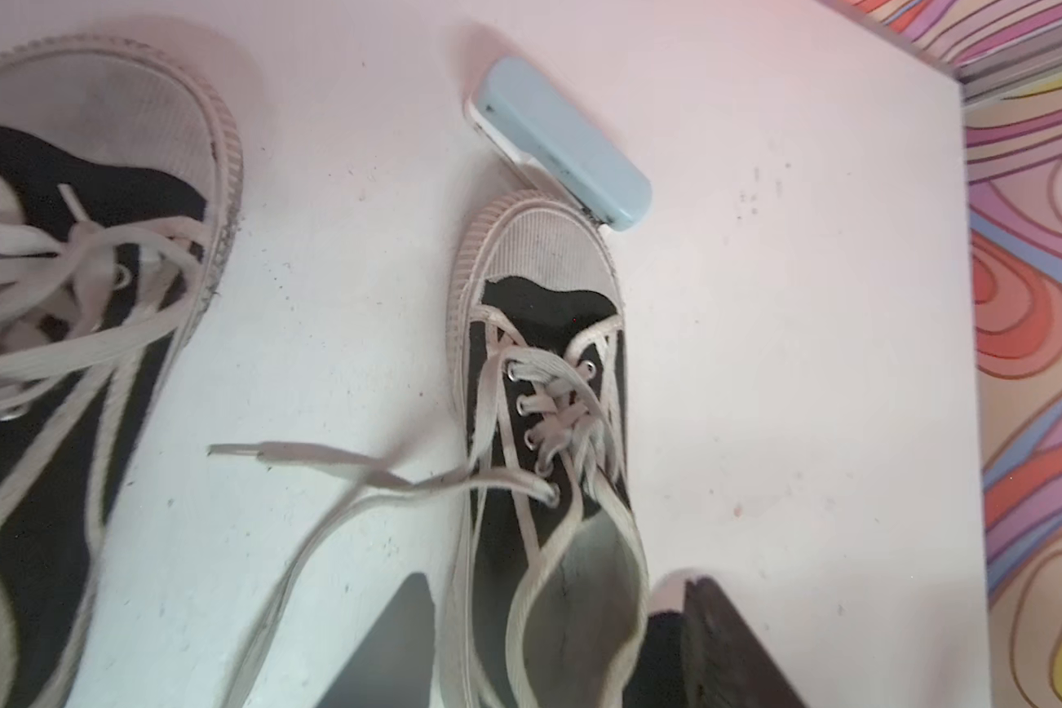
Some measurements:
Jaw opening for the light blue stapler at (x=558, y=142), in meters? Roughly 0.036 m.
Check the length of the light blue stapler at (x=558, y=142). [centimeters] Roughly 10.3 cm.
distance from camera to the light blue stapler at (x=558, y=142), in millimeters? Roughly 272 mm.
